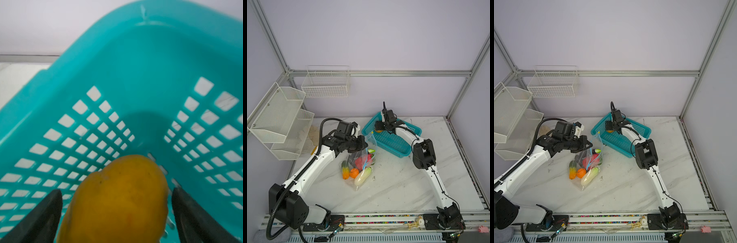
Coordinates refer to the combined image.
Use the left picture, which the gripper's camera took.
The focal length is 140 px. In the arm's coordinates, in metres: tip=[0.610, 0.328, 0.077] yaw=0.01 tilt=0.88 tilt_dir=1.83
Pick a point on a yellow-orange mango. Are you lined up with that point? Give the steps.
Yellow-orange mango: at (119, 200)
Going straight down, the gripper lands at: (113, 195)
Offset right in the image ~ 0.006 m
Offset up in the image ~ -0.002 m
Image right, in the arm's axes = (cos(yaw), sin(yaw)) = (cos(0.01), sin(0.01)) = (1.000, 0.010)
Image up, in the arm's axes = (-sin(yaw), cos(yaw)) = (-0.010, 1.000)
Move = offset right * image right + offset up * image up = 0.006 * (1.000, 0.010) + (-0.002) * (-0.010, 1.000) = (0.006, -0.002) m
Goal = tip + move = (0.610, 0.328) + (0.006, -0.002) = (0.616, 0.326) m
Length of the move = sqrt(0.006**2 + (-0.002)**2) = 0.006 m
Lined up (within 0.02 m)? 0.006 < 0.02, so yes
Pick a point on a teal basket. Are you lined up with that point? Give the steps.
Teal basket: at (154, 42)
Going straight down, the gripper lands at: (113, 195)
Offset right in the image ~ 0.035 m
Offset up in the image ~ 0.063 m
Image right, in the arm's axes = (cos(yaw), sin(yaw)) = (cos(0.01), sin(0.01)) = (1.000, 0.010)
Image up, in the arm's axes = (-sin(yaw), cos(yaw)) = (-0.010, 1.000)
Move = offset right * image right + offset up * image up = 0.035 * (1.000, 0.010) + 0.063 * (-0.010, 1.000) = (0.034, 0.063) m
Goal = tip + move = (0.610, 0.328) + (0.034, 0.063) = (0.644, 0.391) m
Length of the move = sqrt(0.034**2 + 0.063**2) = 0.072 m
Lined up (within 0.02 m)? 0.072 >= 0.02, so no
